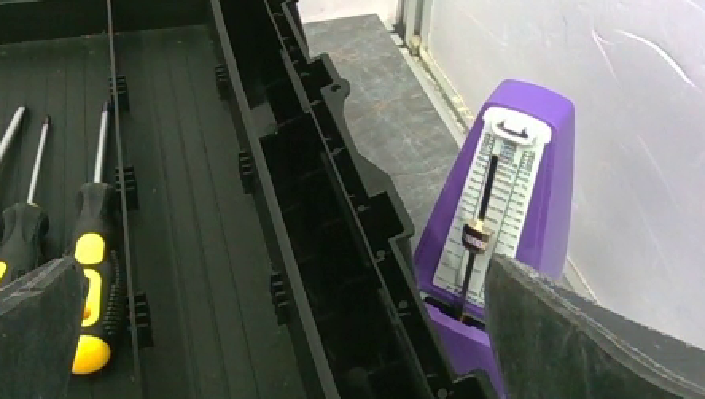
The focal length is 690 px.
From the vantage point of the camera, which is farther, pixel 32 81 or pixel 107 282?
pixel 32 81

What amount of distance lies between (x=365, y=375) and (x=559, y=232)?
5.58 inches

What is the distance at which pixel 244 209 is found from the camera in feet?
0.951

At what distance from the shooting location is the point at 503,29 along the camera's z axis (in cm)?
61.9

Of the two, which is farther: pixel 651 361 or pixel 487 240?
pixel 487 240

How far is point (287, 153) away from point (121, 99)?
112 millimetres

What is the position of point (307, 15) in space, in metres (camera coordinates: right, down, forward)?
(-0.052, -0.208, 0.772)

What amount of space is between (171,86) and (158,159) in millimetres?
57

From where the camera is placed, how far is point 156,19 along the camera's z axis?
382 millimetres

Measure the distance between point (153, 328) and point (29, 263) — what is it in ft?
0.165

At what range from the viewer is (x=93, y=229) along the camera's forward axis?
0.248 metres

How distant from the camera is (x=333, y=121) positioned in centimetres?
36.8

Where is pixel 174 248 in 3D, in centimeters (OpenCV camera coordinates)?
(-7.2, 2.0, 27.1)

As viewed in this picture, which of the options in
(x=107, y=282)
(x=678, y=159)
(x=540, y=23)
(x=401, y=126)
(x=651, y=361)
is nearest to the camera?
(x=651, y=361)

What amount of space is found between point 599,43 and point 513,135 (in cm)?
19.7

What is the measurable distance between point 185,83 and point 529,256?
0.202 meters

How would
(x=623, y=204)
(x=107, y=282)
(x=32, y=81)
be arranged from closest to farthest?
(x=107, y=282), (x=32, y=81), (x=623, y=204)

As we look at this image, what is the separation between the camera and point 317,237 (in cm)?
36.6

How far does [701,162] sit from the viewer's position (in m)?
0.423

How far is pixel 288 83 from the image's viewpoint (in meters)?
0.419

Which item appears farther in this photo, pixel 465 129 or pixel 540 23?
pixel 465 129

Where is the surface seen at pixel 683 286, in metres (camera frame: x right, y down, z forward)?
(0.209, 0.056, 0.457)

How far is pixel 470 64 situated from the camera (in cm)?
69.4
